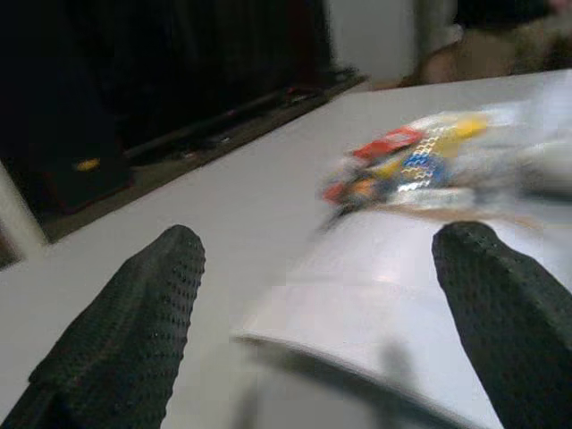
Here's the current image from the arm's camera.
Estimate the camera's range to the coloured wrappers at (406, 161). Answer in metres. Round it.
Roughly 0.43 m from the viewpoint.
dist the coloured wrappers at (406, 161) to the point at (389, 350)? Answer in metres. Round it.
My estimate is 0.28 m.
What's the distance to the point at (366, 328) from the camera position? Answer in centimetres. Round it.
Roughly 20 cm from the viewpoint.
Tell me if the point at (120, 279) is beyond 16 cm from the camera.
no
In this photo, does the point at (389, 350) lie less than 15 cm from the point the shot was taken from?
no
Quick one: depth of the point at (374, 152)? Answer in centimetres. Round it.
That's 48 cm.
